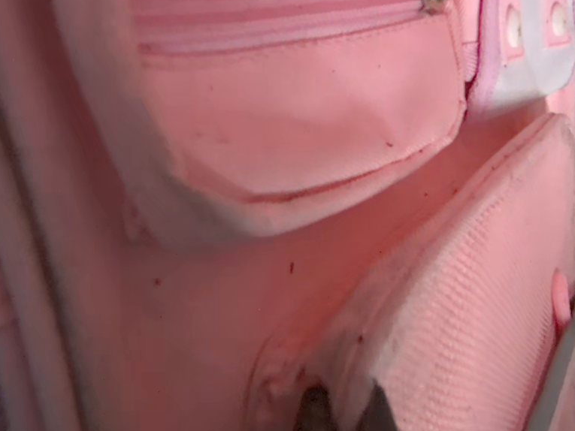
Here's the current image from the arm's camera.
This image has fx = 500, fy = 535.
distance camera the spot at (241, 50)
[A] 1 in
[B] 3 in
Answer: [B]
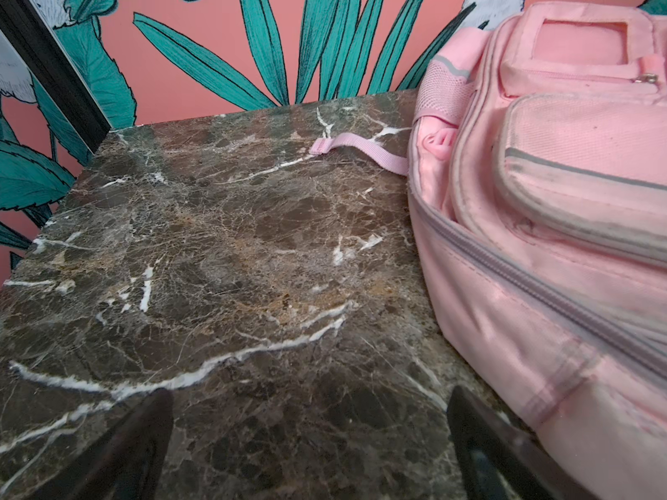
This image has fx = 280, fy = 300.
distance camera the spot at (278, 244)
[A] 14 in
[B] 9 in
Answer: [B]
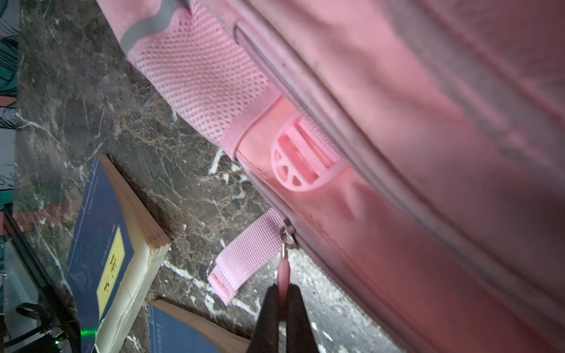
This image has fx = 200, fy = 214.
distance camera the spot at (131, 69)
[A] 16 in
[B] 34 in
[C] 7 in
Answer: [C]
